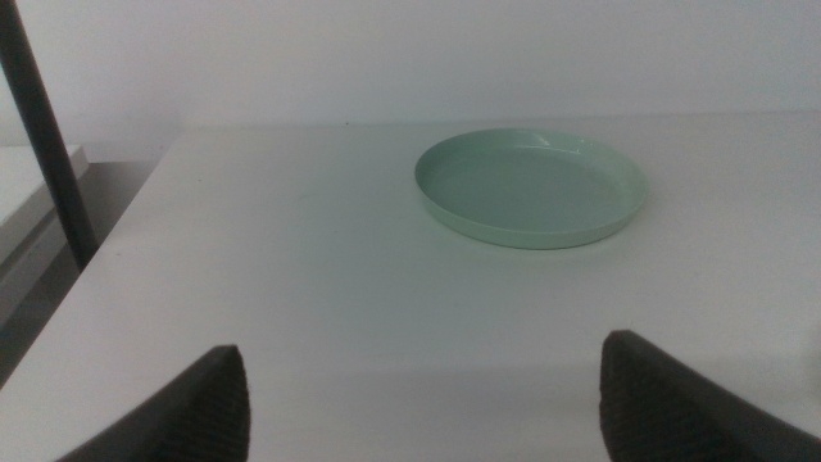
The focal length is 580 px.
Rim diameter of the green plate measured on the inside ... 7 inches
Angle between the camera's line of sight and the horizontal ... 32 deg
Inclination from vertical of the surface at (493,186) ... 89 deg
